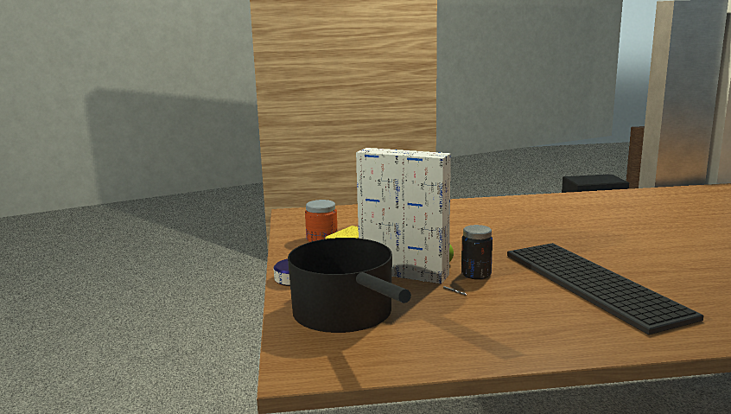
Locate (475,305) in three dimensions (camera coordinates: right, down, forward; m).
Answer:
(0.217, 0.194, 1.276)

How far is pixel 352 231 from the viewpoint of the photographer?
5.372 feet

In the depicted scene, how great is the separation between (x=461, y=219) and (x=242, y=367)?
1073 millimetres

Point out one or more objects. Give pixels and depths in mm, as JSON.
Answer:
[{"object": "box", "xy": [407, 209], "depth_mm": 1368}, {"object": "jar", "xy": [476, 251], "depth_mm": 1376}, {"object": "keyboard", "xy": [607, 289], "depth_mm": 1295}]

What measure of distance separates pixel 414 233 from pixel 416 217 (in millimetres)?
37

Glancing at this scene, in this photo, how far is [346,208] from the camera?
193.8 centimetres

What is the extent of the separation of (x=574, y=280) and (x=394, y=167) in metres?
0.440

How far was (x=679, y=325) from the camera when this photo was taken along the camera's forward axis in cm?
116.6

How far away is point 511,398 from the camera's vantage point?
84.38 inches

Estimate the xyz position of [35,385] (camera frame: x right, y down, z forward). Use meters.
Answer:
(-1.169, 0.631, 2.297)

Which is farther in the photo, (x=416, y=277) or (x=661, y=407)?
(x=661, y=407)

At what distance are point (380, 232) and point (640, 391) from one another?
129.5 centimetres

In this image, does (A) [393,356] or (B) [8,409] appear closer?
(A) [393,356]

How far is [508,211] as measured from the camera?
187.2 cm

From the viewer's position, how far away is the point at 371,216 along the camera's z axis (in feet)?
4.624

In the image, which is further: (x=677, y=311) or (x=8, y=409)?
(x=8, y=409)

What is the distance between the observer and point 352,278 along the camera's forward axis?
1.151m

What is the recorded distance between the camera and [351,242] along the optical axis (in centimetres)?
133.4
